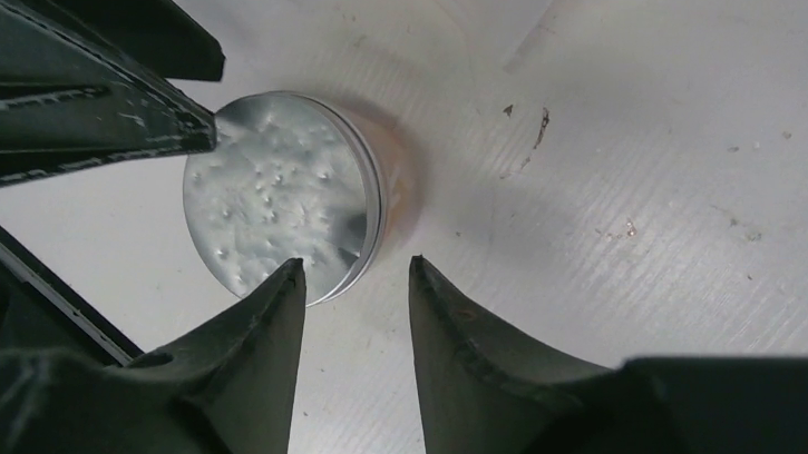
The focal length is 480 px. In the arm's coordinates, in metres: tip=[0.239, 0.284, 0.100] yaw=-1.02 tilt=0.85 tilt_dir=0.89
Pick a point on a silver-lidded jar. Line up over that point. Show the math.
Silver-lidded jar: at (299, 189)
Spot straight below the gripper: (384, 252)
Offset right in the image: about -0.028 m
Offset up in the image: about 0.023 m
Image right, in the arm's axes = (cos(yaw), sin(yaw)) = (cos(-1.02), sin(-1.02)) = (0.523, -0.852)
Image up, in the arm's axes = (-sin(yaw), cos(yaw)) = (0.852, 0.523)
Move = offset right * image right + offset up * image up = -0.028 * (0.523, -0.852) + 0.023 * (0.852, 0.523) = (0.005, 0.036) m
Goal = tip + move = (0.239, 0.284) + (0.005, 0.036) = (0.244, 0.320) m
Distance to move = sqrt(0.005^2 + 0.036^2) = 0.036 m
Lined up to begin with (within 0.02 m)? 0.036 >= 0.02, so no
